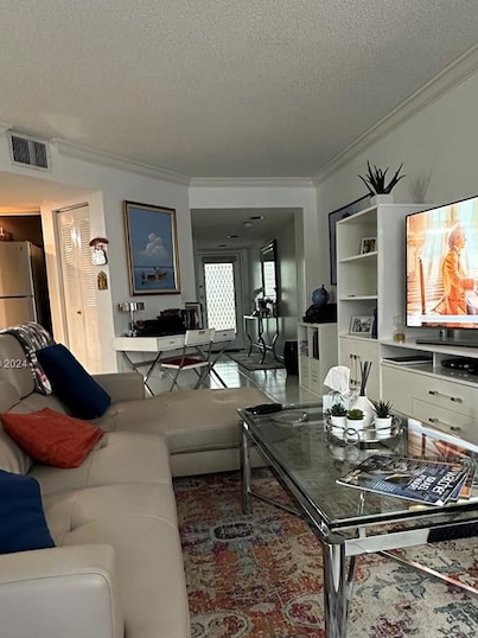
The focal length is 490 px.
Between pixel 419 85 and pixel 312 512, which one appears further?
pixel 419 85

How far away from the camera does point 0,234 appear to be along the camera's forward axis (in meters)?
5.96

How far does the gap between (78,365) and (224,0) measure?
2003mm

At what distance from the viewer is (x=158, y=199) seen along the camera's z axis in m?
5.56

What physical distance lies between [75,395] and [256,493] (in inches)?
44.3

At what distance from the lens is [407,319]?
336cm

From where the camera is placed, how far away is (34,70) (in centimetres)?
310

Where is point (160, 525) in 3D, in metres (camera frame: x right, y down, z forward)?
(-0.24, 0.63, 1.42)

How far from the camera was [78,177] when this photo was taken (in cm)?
477

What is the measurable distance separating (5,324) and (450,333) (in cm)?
473

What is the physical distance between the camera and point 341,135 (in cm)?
445

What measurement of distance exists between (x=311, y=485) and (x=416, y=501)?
1.07 feet

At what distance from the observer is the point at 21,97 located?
3.50 meters

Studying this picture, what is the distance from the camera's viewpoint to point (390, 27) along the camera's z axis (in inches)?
106

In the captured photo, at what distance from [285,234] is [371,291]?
12.8 feet

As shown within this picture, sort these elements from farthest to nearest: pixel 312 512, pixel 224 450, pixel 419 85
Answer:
pixel 419 85, pixel 224 450, pixel 312 512

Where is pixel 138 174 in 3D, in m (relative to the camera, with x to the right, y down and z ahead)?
(-1.06, -1.49, 5.35)

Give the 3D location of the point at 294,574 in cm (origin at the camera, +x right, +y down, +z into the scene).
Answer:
(21, 98, 177)

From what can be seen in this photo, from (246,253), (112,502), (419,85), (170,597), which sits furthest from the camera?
(246,253)

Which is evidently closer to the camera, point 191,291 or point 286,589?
point 286,589

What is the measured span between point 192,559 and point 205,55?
2.68 m

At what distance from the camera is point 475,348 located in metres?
2.61

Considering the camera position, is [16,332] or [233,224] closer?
[16,332]
